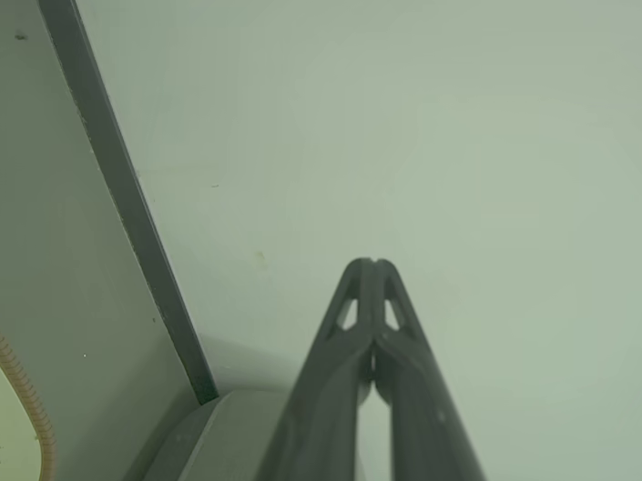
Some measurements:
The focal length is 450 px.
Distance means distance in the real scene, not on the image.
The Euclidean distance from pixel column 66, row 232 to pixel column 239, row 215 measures 23.9 cm.
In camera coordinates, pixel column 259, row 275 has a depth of 74.7 cm.
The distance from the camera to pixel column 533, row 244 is 61.7 cm.
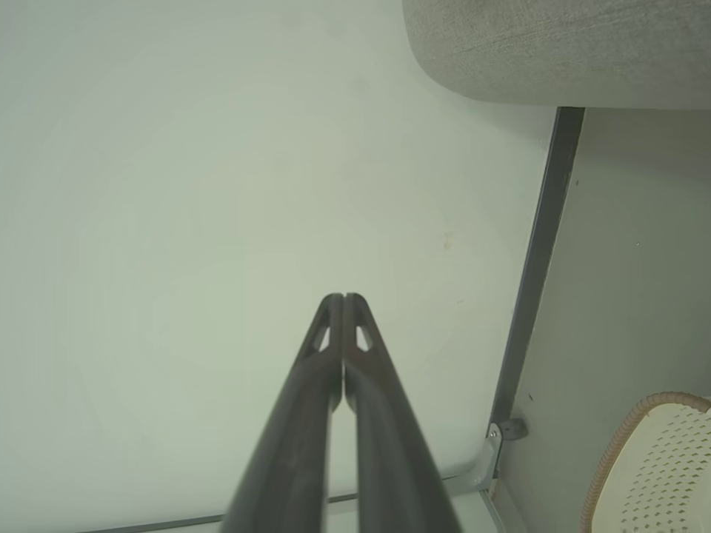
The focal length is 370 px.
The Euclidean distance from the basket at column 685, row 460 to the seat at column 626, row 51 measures 46.0 cm.
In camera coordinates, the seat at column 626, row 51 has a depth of 17.4 cm.
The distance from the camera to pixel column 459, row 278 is 69.2 cm.
